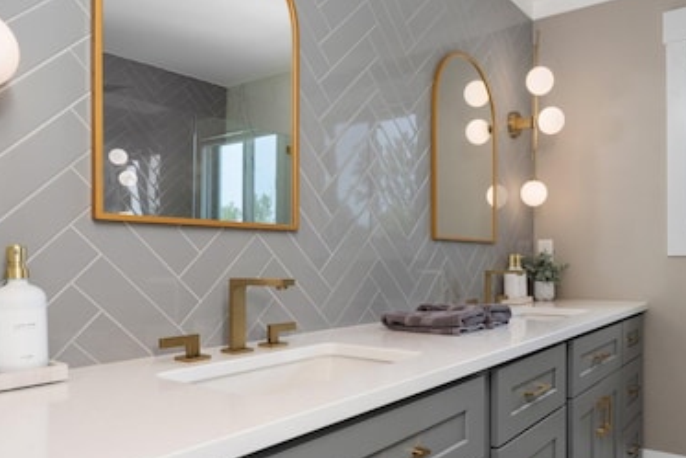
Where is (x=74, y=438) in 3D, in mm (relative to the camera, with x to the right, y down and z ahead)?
(-304, 245, 691)

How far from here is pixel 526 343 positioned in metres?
1.30

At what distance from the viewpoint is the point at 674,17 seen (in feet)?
7.94

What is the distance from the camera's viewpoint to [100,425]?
743mm

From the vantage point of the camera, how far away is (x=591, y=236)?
265cm

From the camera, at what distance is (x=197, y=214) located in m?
1.36

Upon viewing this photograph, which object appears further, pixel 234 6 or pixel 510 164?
pixel 510 164

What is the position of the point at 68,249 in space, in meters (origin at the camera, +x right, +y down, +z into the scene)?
(-0.51, 0.04, 1.16)

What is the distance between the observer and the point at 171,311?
129 cm

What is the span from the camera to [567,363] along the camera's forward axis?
1583 millimetres

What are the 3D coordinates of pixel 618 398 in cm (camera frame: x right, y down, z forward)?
(109, 67, 203)

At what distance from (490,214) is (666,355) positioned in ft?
3.52

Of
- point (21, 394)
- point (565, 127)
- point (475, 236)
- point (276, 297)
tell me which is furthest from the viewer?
point (565, 127)

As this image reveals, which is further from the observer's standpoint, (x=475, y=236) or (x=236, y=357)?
(x=475, y=236)

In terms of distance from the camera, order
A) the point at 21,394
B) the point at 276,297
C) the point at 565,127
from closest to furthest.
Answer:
the point at 21,394 → the point at 276,297 → the point at 565,127

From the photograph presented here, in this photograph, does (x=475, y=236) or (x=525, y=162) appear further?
(x=525, y=162)

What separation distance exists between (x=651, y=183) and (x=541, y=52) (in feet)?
3.05

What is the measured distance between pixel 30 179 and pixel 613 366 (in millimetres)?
1914

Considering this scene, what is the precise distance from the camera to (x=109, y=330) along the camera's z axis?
47.1 inches

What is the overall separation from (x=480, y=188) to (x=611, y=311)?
30.1 inches

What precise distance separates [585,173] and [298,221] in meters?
1.76

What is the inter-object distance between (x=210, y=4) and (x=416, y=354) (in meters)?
0.97

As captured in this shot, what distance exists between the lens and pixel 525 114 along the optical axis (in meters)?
2.81
